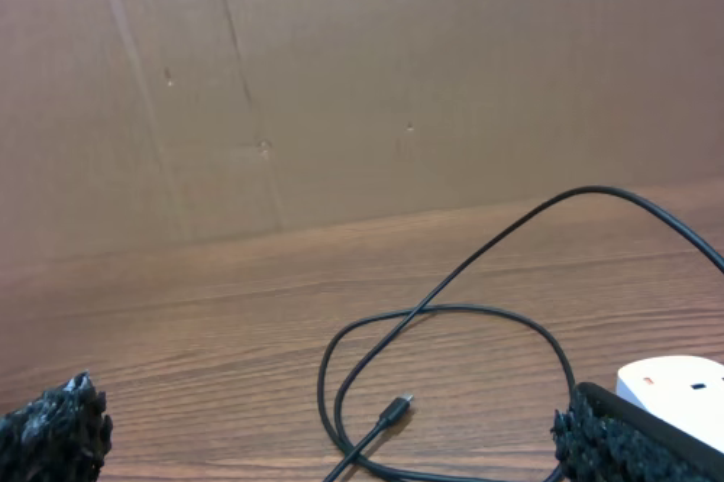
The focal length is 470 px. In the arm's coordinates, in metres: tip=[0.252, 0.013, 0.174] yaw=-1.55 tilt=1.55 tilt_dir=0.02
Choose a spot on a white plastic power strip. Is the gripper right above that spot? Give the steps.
White plastic power strip: at (687, 388)
Going straight down, the gripper lands: below the image
Error right in the image ≈ 0.177 m
Error up in the image ≈ 0.137 m
Image right, in the arm's axes = (cos(yaw), sin(yaw)) = (cos(-1.55), sin(-1.55)) = (0.021, -1.000)
Image up, in the arm's axes = (-sin(yaw), cos(yaw)) = (1.000, 0.021)
Move = error right * image right + error up * image up = 0.177 * (0.021, -1.000) + 0.137 * (1.000, 0.021) = (0.141, -0.174) m
New position = tip + move = (0.252, 0.013) + (0.141, -0.174) = (0.393, -0.161) m
Length of the move = sqrt(0.141^2 + (-0.174)^2) = 0.224 m
Lined up (within 0.02 m)? 0.224 >= 0.02, so no
